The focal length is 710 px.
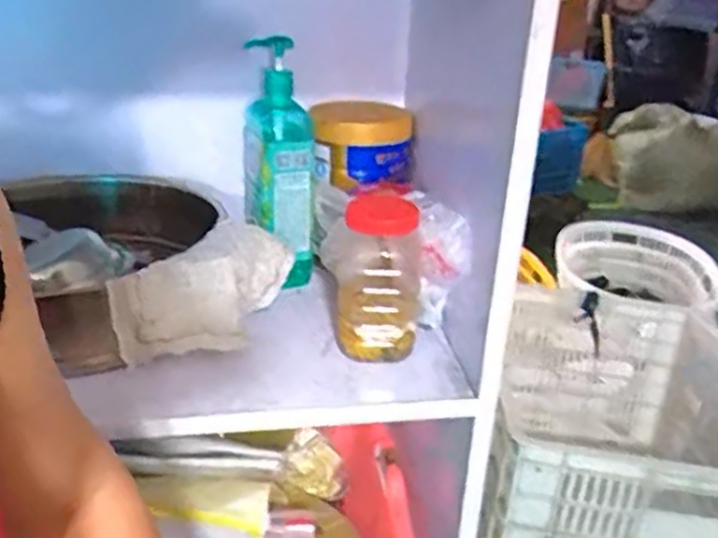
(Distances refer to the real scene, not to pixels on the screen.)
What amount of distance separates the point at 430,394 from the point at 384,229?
0.165 metres

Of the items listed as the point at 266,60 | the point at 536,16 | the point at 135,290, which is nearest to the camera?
the point at 536,16

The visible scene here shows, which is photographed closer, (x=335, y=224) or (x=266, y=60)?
(x=335, y=224)

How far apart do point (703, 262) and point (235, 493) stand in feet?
7.271

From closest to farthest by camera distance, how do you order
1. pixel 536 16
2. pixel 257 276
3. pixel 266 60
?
pixel 536 16 → pixel 257 276 → pixel 266 60

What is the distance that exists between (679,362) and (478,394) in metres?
0.804

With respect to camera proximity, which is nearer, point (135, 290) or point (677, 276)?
point (135, 290)

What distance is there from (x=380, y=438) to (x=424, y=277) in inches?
13.55

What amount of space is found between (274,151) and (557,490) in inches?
20.12

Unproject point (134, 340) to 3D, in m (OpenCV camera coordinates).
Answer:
(-0.214, 0.068, 0.680)

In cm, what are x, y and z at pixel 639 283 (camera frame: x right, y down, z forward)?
(101.2, 5.2, 257.8)

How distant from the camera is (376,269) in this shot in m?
0.695

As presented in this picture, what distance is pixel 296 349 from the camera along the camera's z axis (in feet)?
2.477

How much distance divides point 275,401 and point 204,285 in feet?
0.427

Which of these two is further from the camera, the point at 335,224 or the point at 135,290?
the point at 335,224

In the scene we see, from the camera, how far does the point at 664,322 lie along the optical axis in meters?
1.351

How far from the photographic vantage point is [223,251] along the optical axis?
705mm

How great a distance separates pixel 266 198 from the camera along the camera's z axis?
32.25 inches

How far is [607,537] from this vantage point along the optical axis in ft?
2.757

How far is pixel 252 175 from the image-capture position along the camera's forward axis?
2.767 ft

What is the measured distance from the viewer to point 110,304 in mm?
659

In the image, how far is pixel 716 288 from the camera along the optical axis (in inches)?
93.44

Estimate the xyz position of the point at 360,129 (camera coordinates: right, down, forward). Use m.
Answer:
(0.002, -0.165, 0.843)
